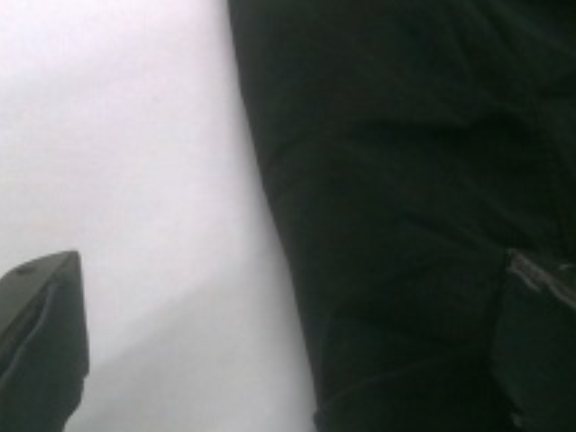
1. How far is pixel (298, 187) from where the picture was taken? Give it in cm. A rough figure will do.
16 cm, roughly.
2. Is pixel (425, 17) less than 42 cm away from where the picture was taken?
yes
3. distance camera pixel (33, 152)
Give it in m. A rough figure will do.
That's 0.15 m.
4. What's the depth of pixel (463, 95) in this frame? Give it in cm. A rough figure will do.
Estimated at 19 cm.
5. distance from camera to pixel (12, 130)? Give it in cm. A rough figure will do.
Estimated at 15 cm.
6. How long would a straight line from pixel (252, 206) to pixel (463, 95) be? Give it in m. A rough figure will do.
Estimated: 0.08 m.
